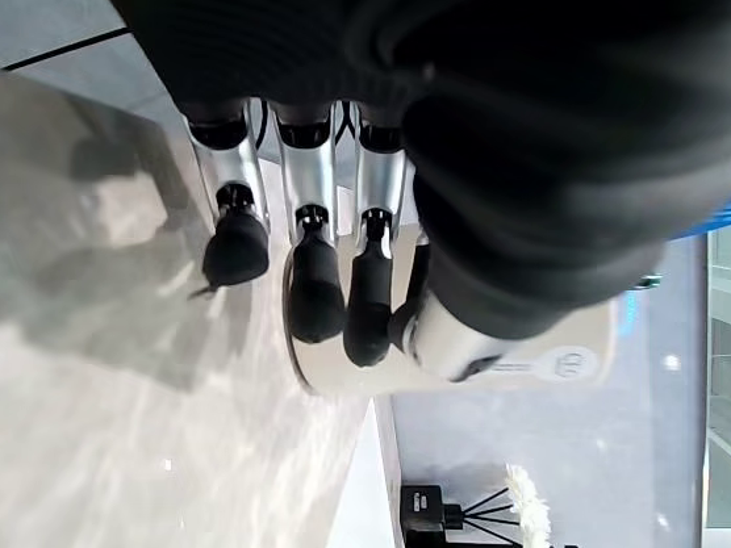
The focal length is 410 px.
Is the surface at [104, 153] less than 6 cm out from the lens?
no
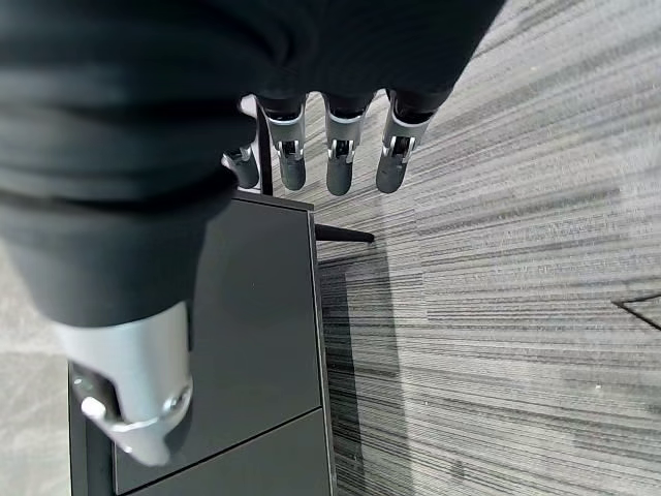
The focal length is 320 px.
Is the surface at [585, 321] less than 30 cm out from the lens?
no
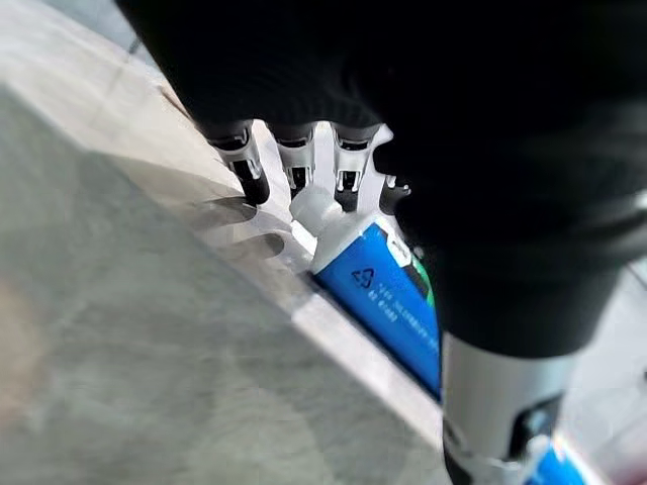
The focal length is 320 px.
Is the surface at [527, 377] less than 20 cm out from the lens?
yes
